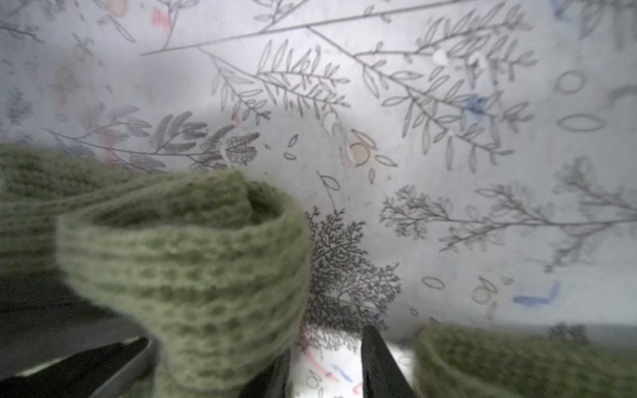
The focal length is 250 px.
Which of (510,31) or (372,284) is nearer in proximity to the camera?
(510,31)

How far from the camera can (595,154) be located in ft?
0.230

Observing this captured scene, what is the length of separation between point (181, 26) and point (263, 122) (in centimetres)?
4.5

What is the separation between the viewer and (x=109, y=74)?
0.347ft

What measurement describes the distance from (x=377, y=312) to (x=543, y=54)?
9.5 cm

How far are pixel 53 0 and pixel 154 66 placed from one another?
0.170ft

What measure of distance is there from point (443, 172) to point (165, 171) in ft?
0.367

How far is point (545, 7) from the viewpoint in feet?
0.217

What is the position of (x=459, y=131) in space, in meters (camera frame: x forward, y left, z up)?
(0.078, -0.045, 0.020)

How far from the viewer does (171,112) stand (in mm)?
103

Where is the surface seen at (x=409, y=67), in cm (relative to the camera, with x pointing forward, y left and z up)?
(7.7, -2.9, 3.9)

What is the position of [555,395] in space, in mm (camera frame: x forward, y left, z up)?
(80, -79, -61)

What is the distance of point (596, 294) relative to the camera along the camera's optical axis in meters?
0.078

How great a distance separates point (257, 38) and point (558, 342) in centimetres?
14.2

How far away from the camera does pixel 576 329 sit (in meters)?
0.082

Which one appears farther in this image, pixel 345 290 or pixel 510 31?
pixel 345 290

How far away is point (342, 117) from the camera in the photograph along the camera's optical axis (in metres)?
0.086

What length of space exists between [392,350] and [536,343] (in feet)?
0.164

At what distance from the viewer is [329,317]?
106mm

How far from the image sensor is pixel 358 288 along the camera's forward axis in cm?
9.9

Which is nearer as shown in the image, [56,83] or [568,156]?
[568,156]
